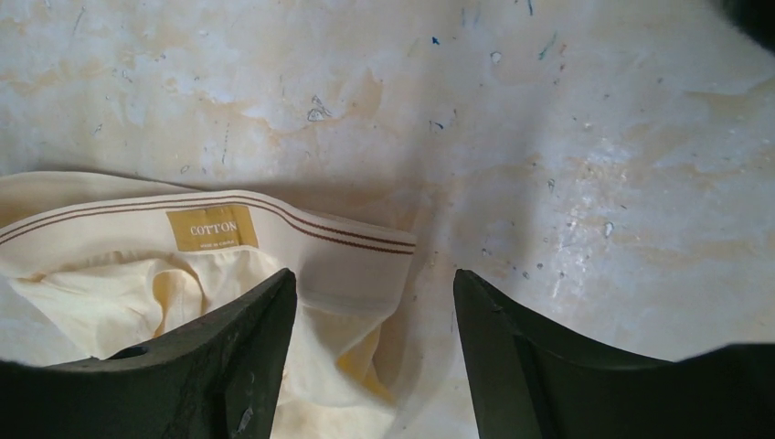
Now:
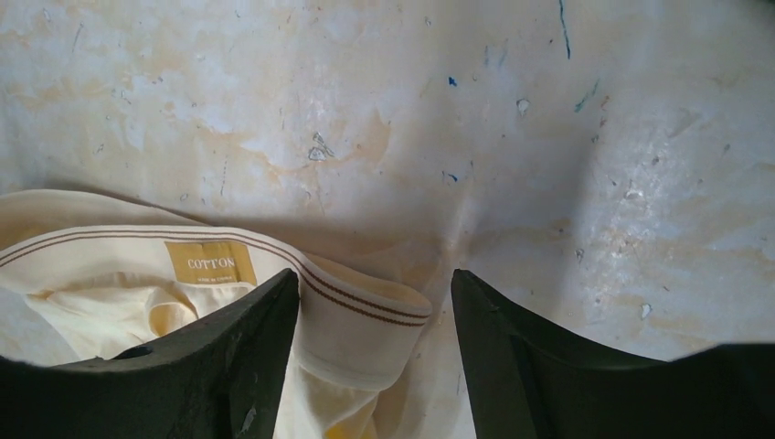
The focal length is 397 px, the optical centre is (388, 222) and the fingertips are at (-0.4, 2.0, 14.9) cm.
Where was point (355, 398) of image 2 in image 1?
[359, 324]
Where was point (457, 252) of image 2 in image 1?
[446, 194]
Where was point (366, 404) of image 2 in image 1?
[371, 331]
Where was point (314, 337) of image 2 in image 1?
[316, 278]
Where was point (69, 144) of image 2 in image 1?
[65, 127]
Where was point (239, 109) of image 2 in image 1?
[241, 79]
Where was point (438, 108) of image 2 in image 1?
[424, 65]
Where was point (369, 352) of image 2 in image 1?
[368, 281]
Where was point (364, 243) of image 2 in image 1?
[361, 194]
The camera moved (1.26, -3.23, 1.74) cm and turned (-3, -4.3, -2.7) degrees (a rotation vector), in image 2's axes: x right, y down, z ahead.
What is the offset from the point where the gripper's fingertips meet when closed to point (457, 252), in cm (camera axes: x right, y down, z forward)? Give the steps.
Match in image 1: (446, 194)
Lens distortion: small
Without the rotation = (446, 194) rotated by (3, 4.3, 2.7) degrees = (479, 176)
Shift in y = 176 − 252 = -76 px
Pixels from centre = 176 − 222 = -46 px
Depth = (focal length × move down − pixels from centre × move ahead) ÷ shift = (397 × (-3.23) − (-46) × 1.74) ÷ (-76) = (-1282.31 − (-80.04)) ÷ (-76) = -1202.27 ÷ (-76) = 15.8 cm
Right of the camera = (x − centre x) × depth ÷ focal length = (457 − 388) × 15.8 ÷ 397 = 2.7 cm
Down from the camera = (y − centre y) × depth ÷ focal length = (252 − 222) × 15.8 ÷ 397 = 1.2 cm
Offset = (right, down, depth) − fingertips = (2.7, 1.2, 15.8) − (-0.4, 2.0, 14.9) = (3.1, -0.8, 0.9) cm
Between the fingers? maybe
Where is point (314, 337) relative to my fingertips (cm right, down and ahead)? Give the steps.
Match in image 1: (316, 278)
Lens distortion: small
Without the rotation = (316, 278) rotated by (3, 4.3, 2.7) degrees = (345, 254)
Shift in y = 254 − 337 = -83 px
Pixels from centre = 254 − 222 = 32 px
Depth = (focal length × move down − pixels from centre × move ahead) ÷ shift = (397 × (-3.23) − 32 × 1.74) ÷ (-83) = (-1282.31 − 55.68) ÷ (-83) = -1337.99 ÷ (-83) = 16.1 cm
Right of the camera = (x − centre x) × depth ÷ focal length = (314 − 388) × 16.1 ÷ 397 = -3.0 cm
Down from the camera = (y − centre y) × depth ÷ focal length = (337 − 222) × 16.1 ÷ 397 = 4.7 cm
Offset = (right, down, depth) − fingertips = (-3.0, 4.7, 16.1) − (-0.4, 2.0, 14.9) = (-2.6, 2.7, 1.2) cm
Between the fingers? no
